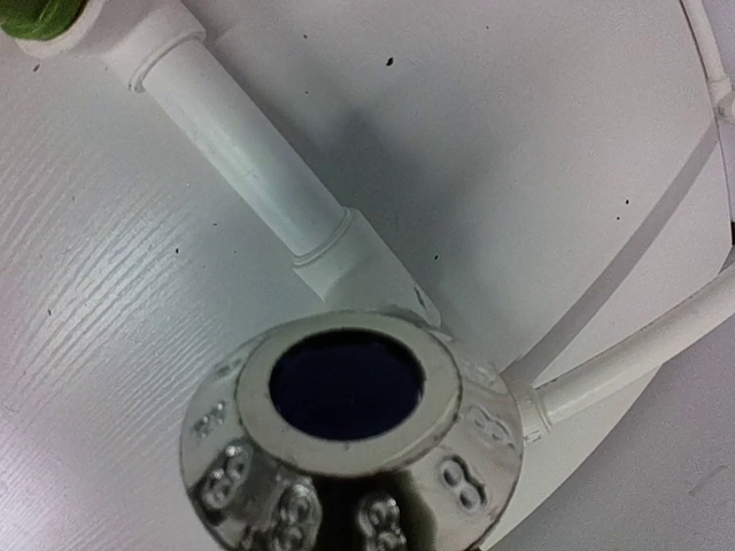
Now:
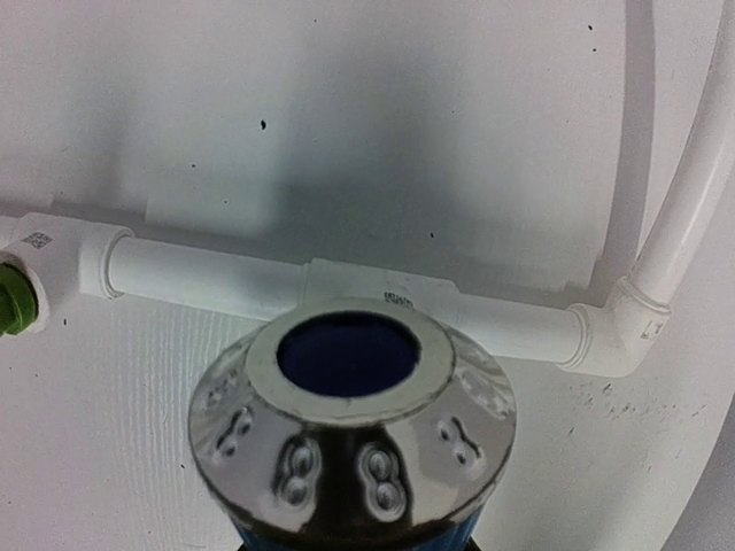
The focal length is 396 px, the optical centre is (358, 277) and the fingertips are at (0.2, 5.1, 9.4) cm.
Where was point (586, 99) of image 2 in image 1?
[589, 245]
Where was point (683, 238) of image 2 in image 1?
[597, 388]
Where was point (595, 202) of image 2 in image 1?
[543, 319]
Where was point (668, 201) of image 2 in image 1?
[602, 358]
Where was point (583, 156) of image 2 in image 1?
[560, 281]
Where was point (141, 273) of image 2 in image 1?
[190, 91]
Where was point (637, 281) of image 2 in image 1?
[544, 396]
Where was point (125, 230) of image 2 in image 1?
[203, 35]
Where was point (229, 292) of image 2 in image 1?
[267, 179]
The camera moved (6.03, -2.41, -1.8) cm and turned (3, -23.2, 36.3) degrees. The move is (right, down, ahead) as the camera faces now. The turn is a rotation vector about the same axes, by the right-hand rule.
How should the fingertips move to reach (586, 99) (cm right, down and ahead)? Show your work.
Match in image 1: (589, 245)
Lens distortion: significant, but it mostly cancels in the depth
Without the rotation = (589, 245) rotated by (-3, 23.2, -36.3) degrees = (773, 15)
Parallax in x = 773 − 586 = 187 px
Pixels from centre = 773 − 358 = 415 px
Depth = (focal length × move right − pixels from centre × move ahead) / parallax = (396 × 6.03 − 415 × (-1.8)) / 187 = (2387.88 − (-747)) / 187 = 3134.88 / 187 = 16.8 cm
Right of the camera ≈ 11.8 cm
Down from the camera ≈ -9.2 cm
Offset = (right, down, depth) − fingertips = (11.8, -9.2, 16.8) − (0.2, 5.1, 9.4) = (11.6, -14.3, 7.4) cm
Between the fingers? no
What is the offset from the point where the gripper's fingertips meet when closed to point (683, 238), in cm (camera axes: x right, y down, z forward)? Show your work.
Match in image 1: (597, 388)
Lens distortion: significant, but it mostly cancels in the depth
Without the rotation = (597, 388) rotated by (-3, 23.2, -36.3) degrees = (947, 156)
Parallax in x = 947 − 683 = 264 px
Pixels from centre = 947 − 358 = 589 px
Depth = (focal length × move right − pixels from centre × move ahead) / parallax = (396 × 6.03 − 589 × (-1.8)) / 264 = (2387.88 − (-1060.2)) / 264 = 3448.08 / 264 = 13.1 cm
Right of the camera ≈ 14.1 cm
Down from the camera ≈ -1.7 cm
Offset = (right, down, depth) − fingertips = (14.1, -1.7, 13.1) − (0.2, 5.1, 9.4) = (13.9, -6.8, 3.7) cm
Between the fingers? no
